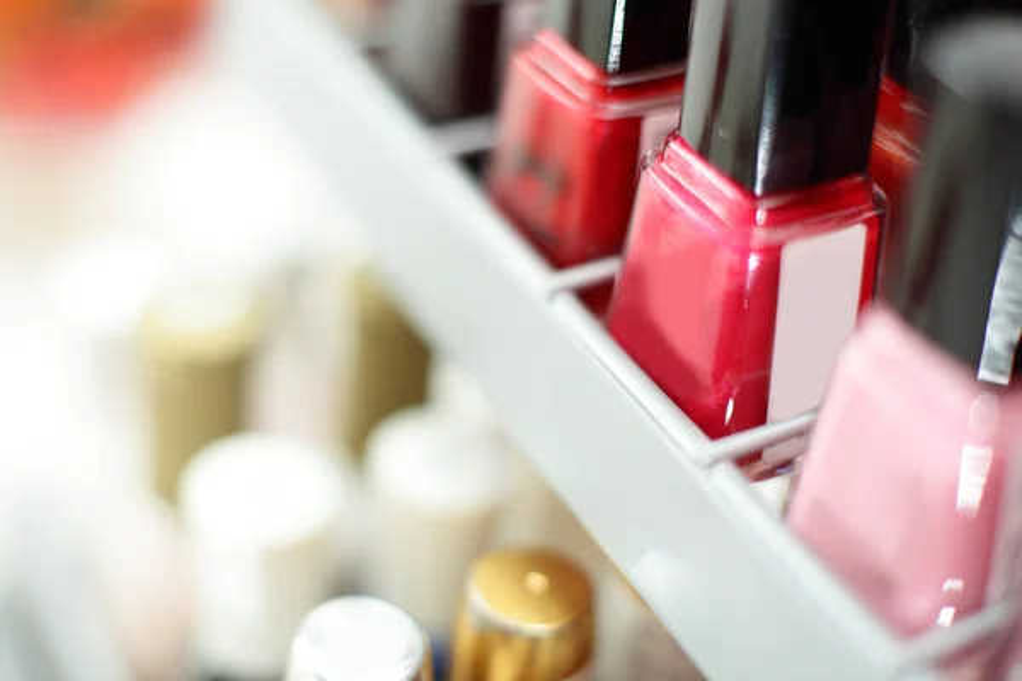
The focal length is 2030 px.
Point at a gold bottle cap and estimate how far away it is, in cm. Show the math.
Pixel: (205, 322)
Endpoints: (142, 332), (264, 312)
Apparent size = √((264 - 142)² + (332 - 312)²) = 124 px
True size ≈ 2.0 cm
Distance from the camera = focal length · true size / apparent size = 2030 · 2.0 / 124 = 32.7 cm
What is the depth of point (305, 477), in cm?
30.3
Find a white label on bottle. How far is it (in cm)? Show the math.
Pixel: (811, 322)
Endpoints: (777, 460), (835, 232)
Apparent size = √((835 - 777)² + (460 - 232)²) = 235 px
True size ≈ 2.8 cm
Distance from the camera = focal length · true size / apparent size = 2030 · 2.8 / 235 = 24.2 cm
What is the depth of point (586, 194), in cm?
26.2
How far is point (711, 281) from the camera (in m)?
0.236
